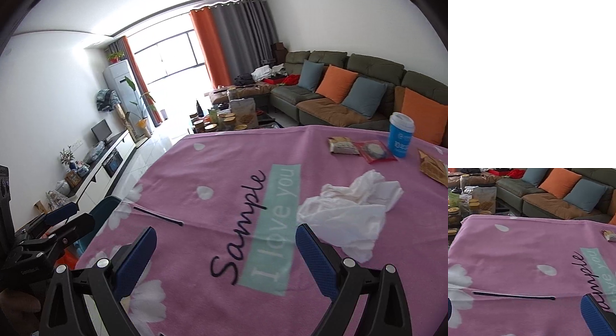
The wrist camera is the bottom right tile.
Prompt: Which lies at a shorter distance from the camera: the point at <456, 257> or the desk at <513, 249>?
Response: The point at <456, 257>

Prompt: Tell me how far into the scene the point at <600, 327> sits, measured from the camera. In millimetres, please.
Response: 81 mm

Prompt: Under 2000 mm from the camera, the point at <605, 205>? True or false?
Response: True

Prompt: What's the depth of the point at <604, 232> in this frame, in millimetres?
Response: 449 mm

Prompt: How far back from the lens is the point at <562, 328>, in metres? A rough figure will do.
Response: 0.20 m

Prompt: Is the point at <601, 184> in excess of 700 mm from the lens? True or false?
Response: True

